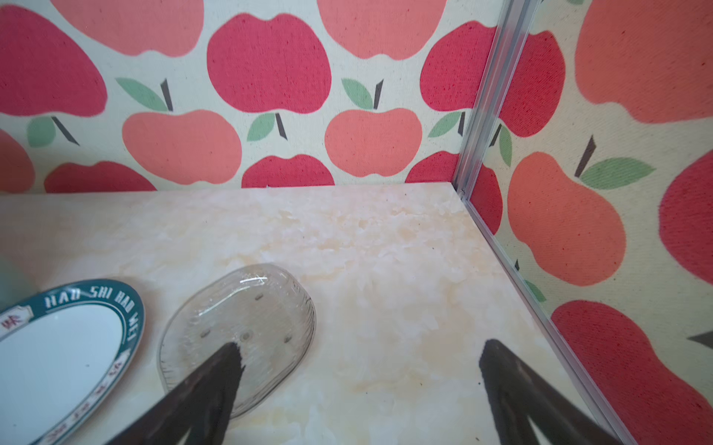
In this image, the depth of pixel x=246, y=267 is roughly 32.7 cm.
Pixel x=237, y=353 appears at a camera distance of 9.3 cm.
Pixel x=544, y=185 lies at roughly 35.5 cm from the camera.
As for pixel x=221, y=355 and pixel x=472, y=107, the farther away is pixel x=472, y=107.
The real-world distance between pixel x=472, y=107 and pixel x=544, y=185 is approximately 18.9 cm.
